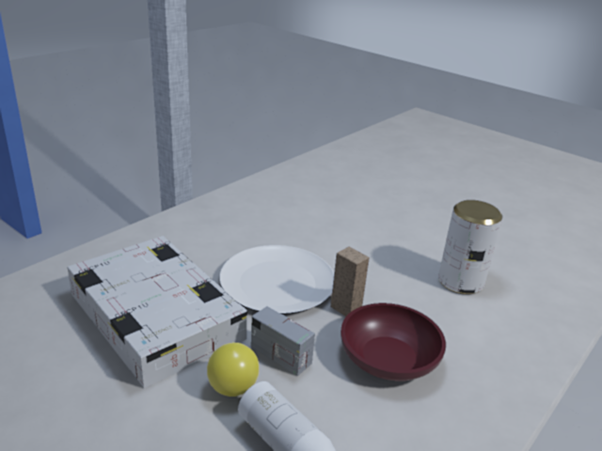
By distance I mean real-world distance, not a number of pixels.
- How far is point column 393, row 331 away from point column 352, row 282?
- 0.08 m.
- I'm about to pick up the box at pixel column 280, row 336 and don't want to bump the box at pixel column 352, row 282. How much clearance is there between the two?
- 0.10 m.
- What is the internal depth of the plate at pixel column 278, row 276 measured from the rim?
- 0.01 m.
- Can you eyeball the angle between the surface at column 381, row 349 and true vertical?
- 90°.
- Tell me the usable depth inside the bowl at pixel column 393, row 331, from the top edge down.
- 0.03 m.
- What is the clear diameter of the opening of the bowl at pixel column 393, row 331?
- 0.11 m.
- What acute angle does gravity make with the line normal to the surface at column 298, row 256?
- 22°.
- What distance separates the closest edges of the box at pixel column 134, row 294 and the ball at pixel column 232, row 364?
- 0.03 m.
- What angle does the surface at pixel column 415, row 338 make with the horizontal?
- 33°.
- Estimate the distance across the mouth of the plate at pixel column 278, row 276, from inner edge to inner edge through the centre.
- 0.16 m.
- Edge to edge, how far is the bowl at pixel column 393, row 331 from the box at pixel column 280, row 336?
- 0.03 m.
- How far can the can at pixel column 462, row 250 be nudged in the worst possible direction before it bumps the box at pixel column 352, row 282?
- 0.14 m.
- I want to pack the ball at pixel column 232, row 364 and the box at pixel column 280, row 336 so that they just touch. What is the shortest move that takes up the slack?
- 0.03 m.
